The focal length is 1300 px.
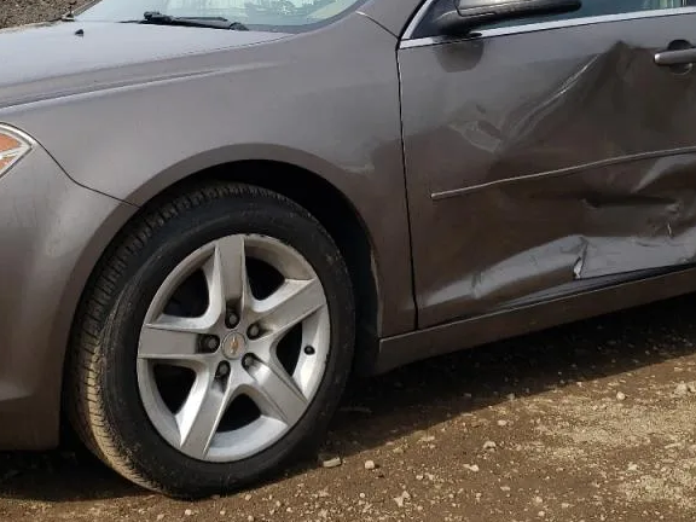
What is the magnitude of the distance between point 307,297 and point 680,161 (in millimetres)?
1445

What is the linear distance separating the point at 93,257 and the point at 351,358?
82cm

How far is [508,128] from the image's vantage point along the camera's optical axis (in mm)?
3685

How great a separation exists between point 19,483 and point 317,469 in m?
0.79

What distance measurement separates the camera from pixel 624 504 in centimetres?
326

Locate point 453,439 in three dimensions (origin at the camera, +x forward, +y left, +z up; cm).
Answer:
(371, -30, -50)

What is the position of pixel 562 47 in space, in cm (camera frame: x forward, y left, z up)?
(383, -63, 63)

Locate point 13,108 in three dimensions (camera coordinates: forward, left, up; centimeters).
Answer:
(303, 79, 36)

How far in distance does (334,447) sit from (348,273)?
53 cm

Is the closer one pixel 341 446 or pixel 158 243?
pixel 158 243

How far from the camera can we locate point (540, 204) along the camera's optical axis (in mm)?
3799

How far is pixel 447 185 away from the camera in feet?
11.7

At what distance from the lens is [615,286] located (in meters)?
4.03

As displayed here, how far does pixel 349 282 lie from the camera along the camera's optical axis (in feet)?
11.4

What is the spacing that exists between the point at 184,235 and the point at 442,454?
1.00 metres

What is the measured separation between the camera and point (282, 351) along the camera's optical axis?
346 centimetres

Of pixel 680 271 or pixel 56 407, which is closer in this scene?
pixel 56 407

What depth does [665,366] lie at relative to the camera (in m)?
4.37

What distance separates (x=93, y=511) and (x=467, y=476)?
3.18 feet

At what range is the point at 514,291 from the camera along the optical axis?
3781 mm

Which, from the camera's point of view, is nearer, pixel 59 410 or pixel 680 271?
pixel 59 410
